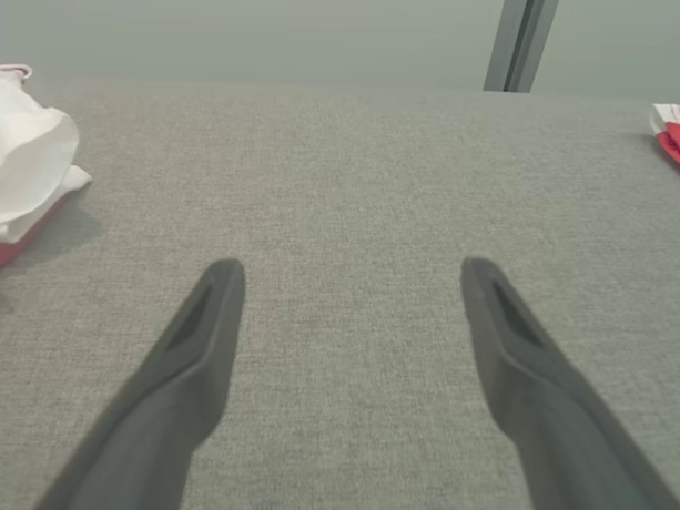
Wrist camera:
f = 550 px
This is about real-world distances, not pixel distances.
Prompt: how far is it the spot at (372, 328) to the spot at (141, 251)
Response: about 0.099 m

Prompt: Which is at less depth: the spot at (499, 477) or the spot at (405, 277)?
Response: the spot at (499, 477)

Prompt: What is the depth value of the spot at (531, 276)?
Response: about 0.228 m

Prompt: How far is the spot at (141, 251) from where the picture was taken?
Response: about 0.225 m

